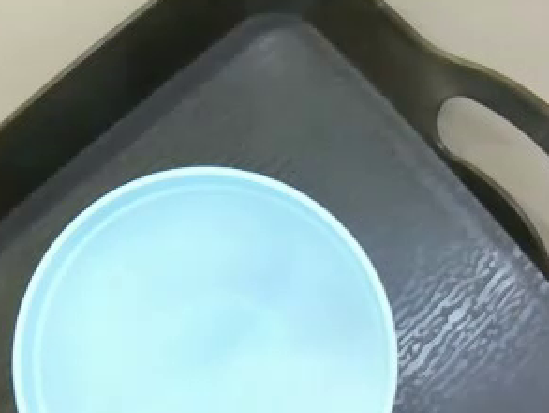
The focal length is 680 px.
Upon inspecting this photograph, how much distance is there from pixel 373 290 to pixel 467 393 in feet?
0.250

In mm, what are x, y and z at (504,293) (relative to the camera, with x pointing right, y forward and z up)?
(86, 242, -32)

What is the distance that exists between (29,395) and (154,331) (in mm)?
44

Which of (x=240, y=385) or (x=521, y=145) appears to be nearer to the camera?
(x=240, y=385)

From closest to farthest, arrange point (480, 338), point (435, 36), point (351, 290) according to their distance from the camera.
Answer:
1. point (351, 290)
2. point (480, 338)
3. point (435, 36)

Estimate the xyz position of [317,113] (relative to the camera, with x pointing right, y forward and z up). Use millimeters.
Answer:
(17, 264, 36)

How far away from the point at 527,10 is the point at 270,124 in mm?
120

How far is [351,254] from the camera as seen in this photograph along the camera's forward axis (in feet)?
0.633

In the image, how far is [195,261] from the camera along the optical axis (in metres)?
0.207

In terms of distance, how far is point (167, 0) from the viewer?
0.256 m

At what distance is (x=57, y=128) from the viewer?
261 mm

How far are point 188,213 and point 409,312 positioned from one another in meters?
0.092

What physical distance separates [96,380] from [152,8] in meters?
0.142

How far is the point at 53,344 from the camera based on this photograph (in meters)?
0.201

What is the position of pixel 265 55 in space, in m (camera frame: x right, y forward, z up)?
(-0.003, 0.272, 0.061)

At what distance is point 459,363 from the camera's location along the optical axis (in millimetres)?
238

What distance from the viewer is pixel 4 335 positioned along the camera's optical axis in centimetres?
25.7

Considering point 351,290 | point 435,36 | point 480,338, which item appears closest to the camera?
point 351,290

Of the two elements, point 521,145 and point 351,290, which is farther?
point 521,145

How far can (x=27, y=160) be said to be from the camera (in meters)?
0.262

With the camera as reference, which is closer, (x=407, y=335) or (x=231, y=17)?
(x=407, y=335)

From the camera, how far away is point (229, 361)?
0.200 meters

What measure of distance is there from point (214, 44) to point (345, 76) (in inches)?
2.18
